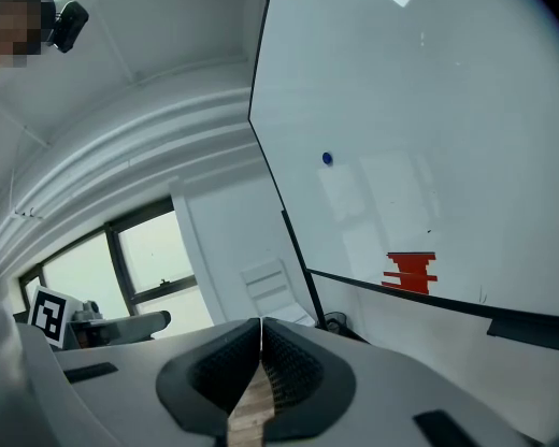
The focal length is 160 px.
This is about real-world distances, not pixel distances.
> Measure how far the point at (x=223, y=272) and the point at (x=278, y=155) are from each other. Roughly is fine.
3 feet
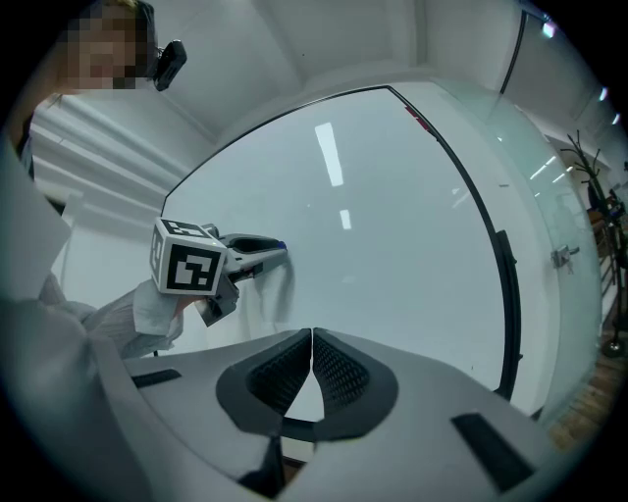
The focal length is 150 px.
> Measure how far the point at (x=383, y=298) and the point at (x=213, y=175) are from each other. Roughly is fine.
2 feet
